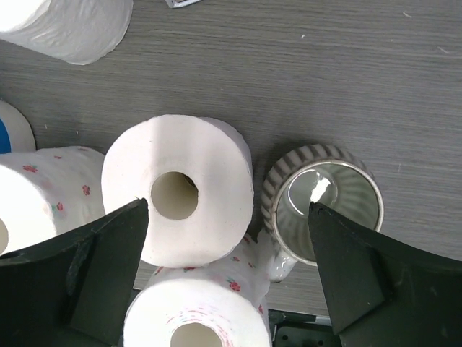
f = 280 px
Operator: Seen through the back of a slide of this image, which side holds the cup, right or left?
Robot: left
Operator: From the camera's view, would pushing the white roll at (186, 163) on its left side make it slide toward the cup?
Robot: yes
Operator: Should the photographer's focus distance for the white roll be set farther or nearer compared with that for the cup?
Robot: nearer
Operator: Using a camera frame where z increases straight out from the lens, is the z value of the cup larger than that of the white roll?
Robot: yes
